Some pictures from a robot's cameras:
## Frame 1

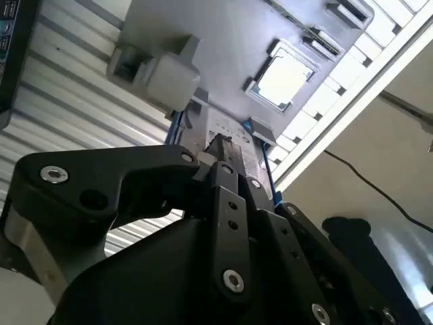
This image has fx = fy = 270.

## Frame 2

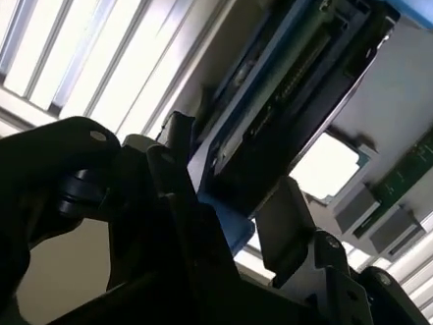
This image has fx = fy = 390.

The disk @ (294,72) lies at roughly 4.2 in from the camera.
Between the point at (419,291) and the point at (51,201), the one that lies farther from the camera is the point at (419,291).
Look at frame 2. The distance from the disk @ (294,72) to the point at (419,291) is 12.8 in.
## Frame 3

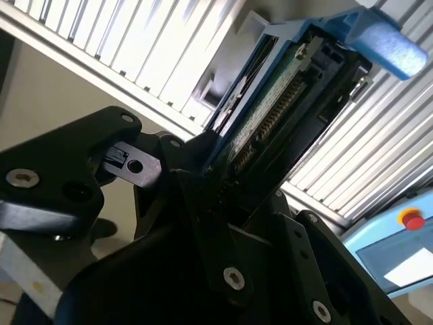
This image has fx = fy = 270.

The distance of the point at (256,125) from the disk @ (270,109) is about 0.3 in.
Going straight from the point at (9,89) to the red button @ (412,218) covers 63.5 in.
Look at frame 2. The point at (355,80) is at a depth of 4.1 in.
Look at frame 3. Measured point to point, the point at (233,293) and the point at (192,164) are 2.3 in apart.
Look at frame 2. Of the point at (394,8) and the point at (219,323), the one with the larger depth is the point at (394,8).
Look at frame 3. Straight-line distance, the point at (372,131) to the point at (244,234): 16.5 in.
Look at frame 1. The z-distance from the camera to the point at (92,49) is 11.5 in.
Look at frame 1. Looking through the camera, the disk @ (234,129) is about 11.8 in away.
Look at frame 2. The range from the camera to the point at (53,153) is 3.4 in.
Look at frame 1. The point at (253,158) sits 10.7 in from the camera.
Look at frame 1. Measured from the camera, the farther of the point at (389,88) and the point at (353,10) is the point at (389,88).
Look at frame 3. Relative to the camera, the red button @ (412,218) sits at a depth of 17.1 in.
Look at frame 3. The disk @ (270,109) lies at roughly 3.9 in from the camera.
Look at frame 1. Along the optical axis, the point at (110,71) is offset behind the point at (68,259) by 7.9 in.
